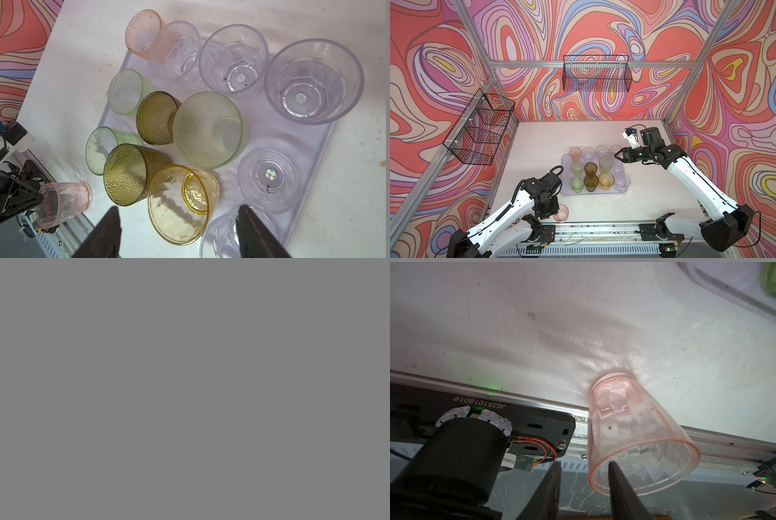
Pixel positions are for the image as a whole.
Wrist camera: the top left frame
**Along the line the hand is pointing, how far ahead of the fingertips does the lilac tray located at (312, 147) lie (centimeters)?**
Approx. 14.4 cm.

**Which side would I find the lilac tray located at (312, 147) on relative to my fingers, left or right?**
Right.

